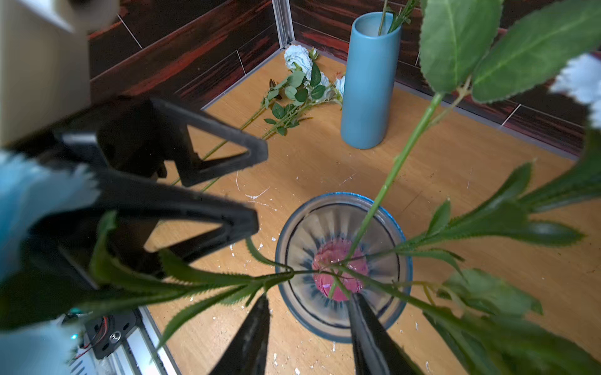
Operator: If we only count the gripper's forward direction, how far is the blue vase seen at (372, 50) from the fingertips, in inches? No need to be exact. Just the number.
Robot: 12
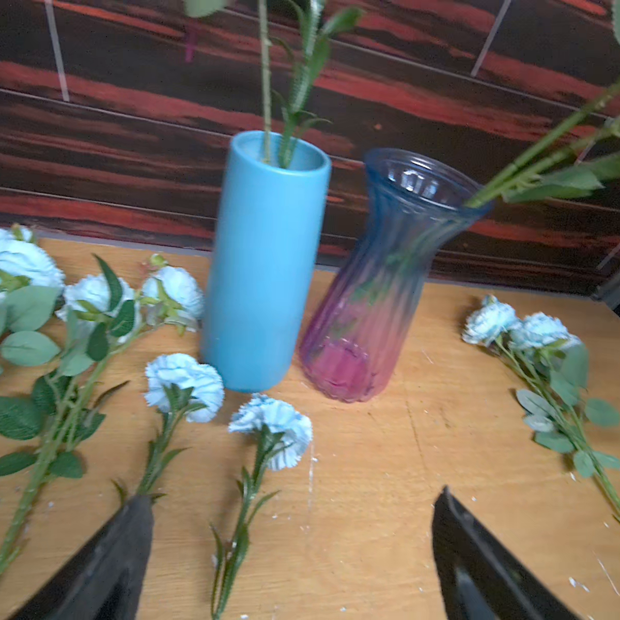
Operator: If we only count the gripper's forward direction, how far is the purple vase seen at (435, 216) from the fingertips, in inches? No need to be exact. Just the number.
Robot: 7
